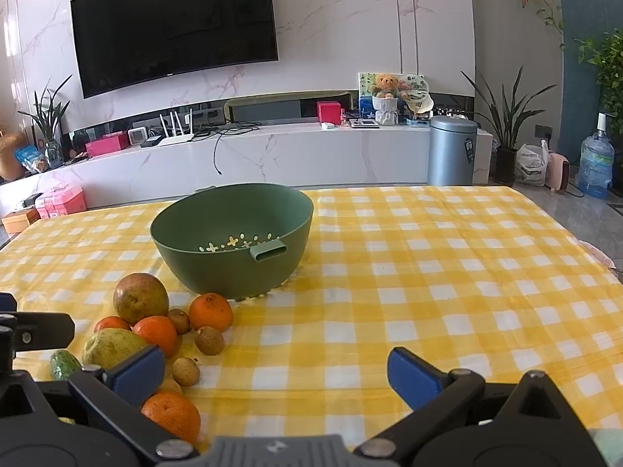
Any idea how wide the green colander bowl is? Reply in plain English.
Close to 15.8 cm.

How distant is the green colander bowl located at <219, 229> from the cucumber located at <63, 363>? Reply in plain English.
Around 29.4 cm.

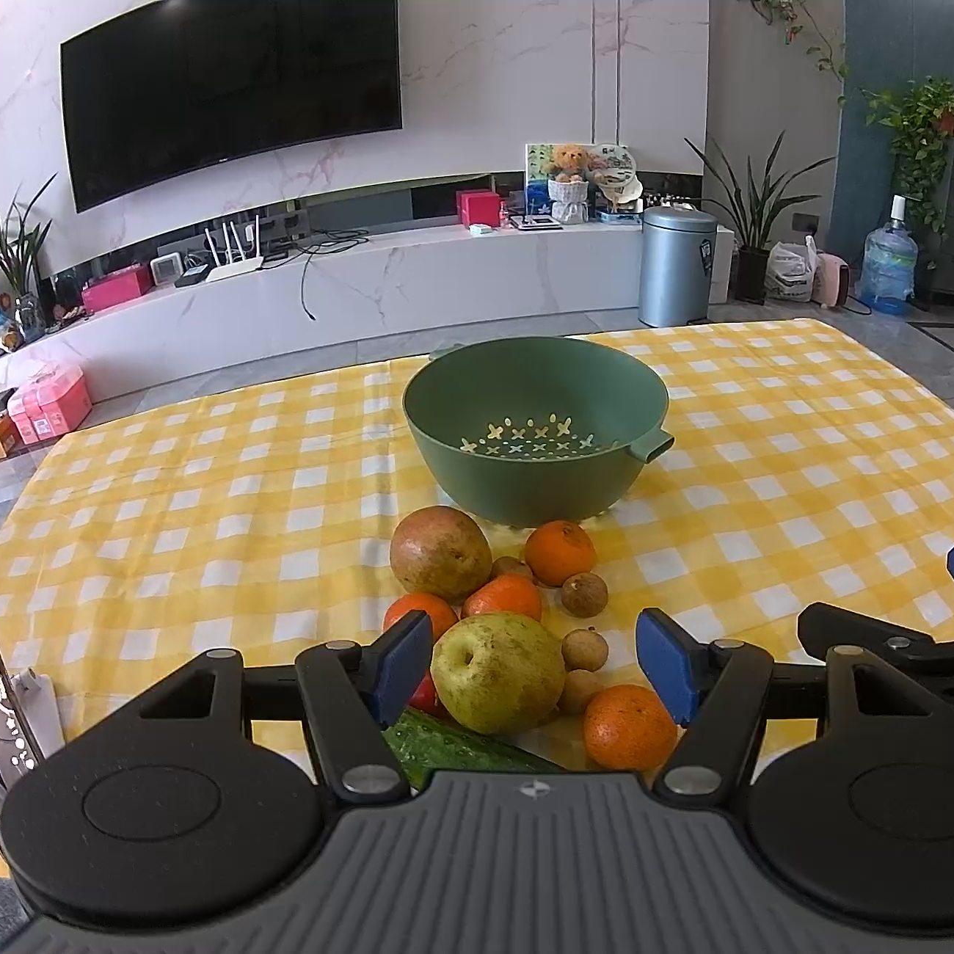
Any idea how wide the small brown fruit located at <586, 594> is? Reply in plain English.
Close to 2.8 cm.

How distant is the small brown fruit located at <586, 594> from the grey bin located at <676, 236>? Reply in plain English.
Around 156.1 cm.

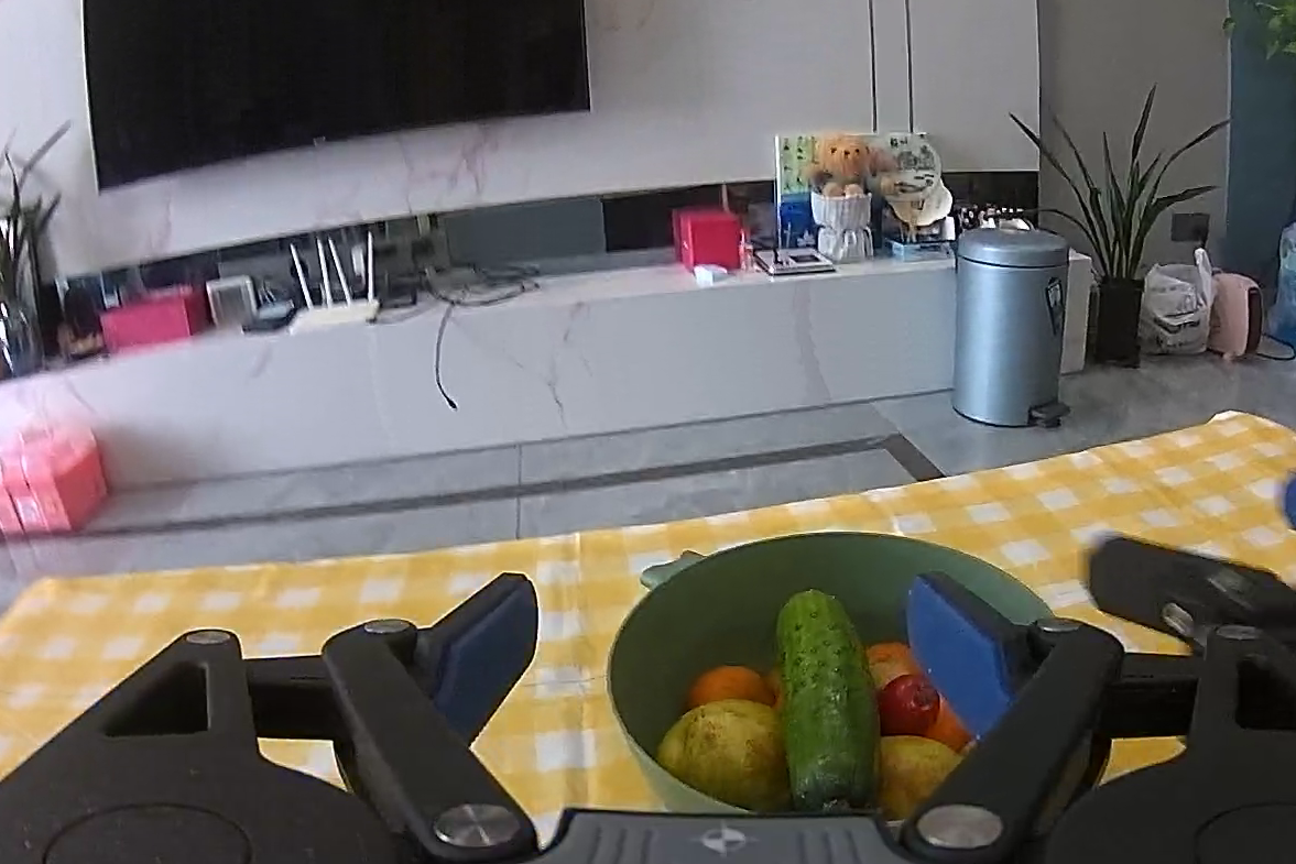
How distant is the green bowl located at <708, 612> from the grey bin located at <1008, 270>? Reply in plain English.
Around 139.5 cm.

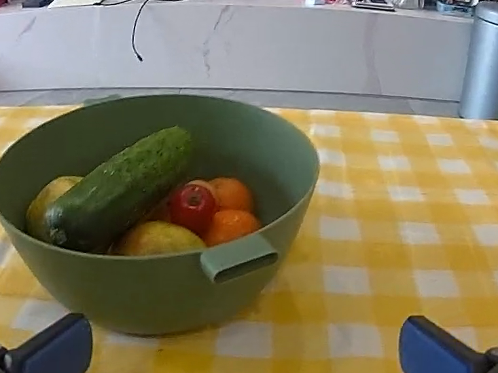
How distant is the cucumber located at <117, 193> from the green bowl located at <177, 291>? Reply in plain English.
Around 6.2 cm.

